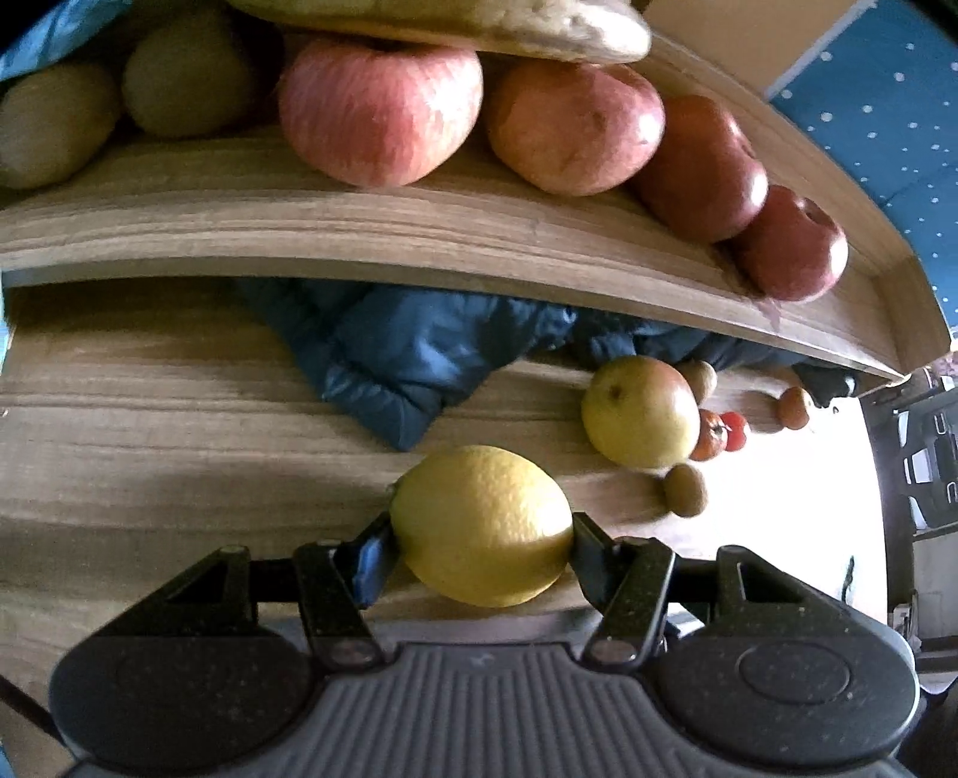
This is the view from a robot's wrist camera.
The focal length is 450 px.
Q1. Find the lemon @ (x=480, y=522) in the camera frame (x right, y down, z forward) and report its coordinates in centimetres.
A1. -0.1, 3.0, 12.2

